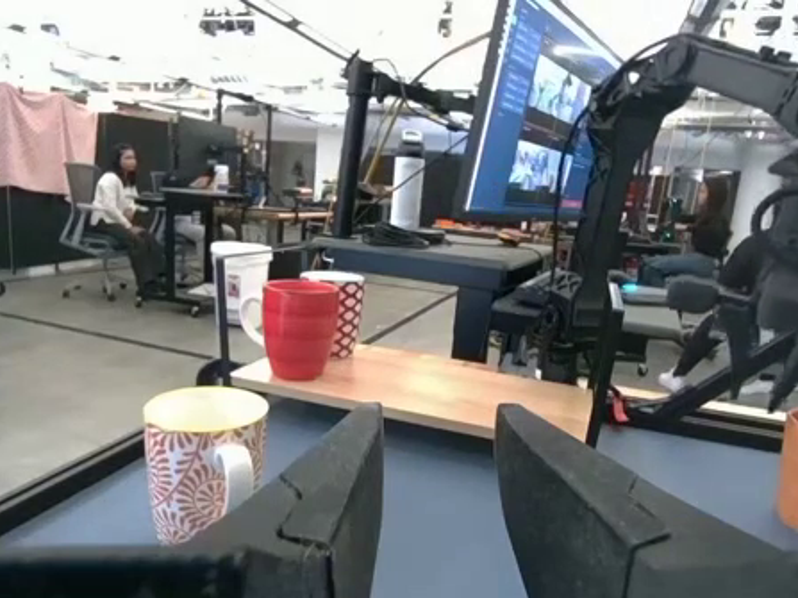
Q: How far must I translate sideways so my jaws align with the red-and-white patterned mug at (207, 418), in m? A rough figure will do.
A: Left by 0.13 m
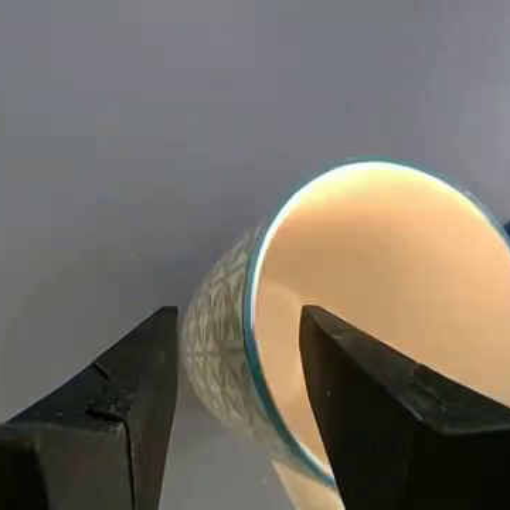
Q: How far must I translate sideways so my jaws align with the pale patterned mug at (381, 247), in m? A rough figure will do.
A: Right by 0.05 m
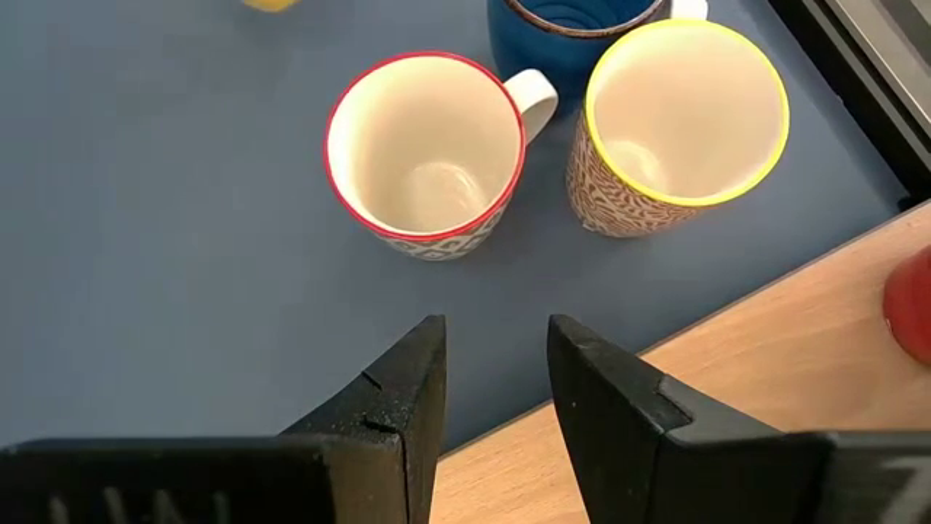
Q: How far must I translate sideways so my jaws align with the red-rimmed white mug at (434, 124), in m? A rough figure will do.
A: Left by 0.03 m
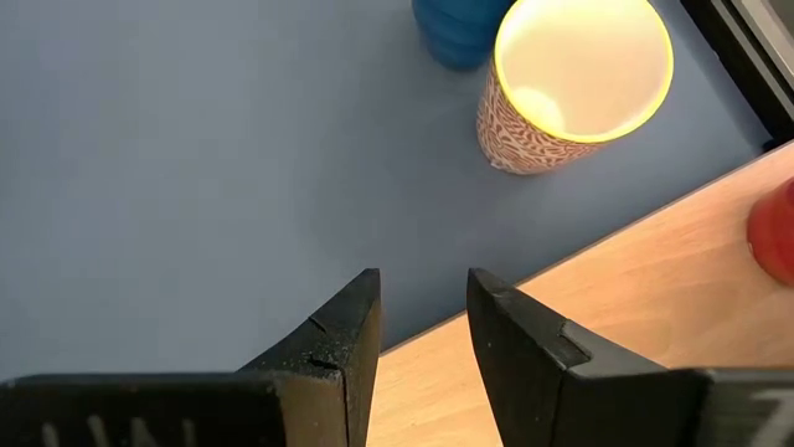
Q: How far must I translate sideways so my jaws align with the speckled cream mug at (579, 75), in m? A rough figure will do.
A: Right by 0.10 m
